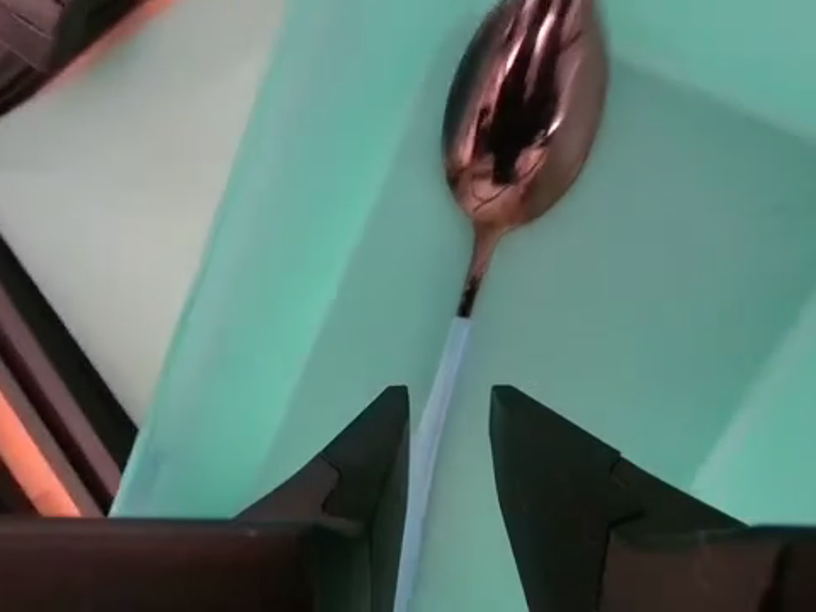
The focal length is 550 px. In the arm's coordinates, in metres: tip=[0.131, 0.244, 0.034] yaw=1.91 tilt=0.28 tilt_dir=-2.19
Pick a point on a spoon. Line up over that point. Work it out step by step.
Spoon: at (522, 102)
Going straight down, the gripper lands at: (460, 359)
Offset right in the image: about 0.015 m
Offset up in the image: about 0.067 m
Image right, in the arm's axes = (cos(yaw), sin(yaw)) = (cos(1.91), sin(1.91)) = (-0.333, 0.943)
Image up, in the arm's axes = (-sin(yaw), cos(yaw)) = (-0.943, -0.333)
Move = offset right * image right + offset up * image up = 0.015 * (-0.333, 0.943) + 0.067 * (-0.943, -0.333) = (-0.068, -0.008) m
Goal = tip + move = (0.131, 0.244) + (-0.068, -0.008) = (0.063, 0.236) m
Distance to move = sqrt((-0.068)^2 + (-0.008)^2) = 0.068 m
Already lined up (within 0.02 m)? 0.068 >= 0.02, so no
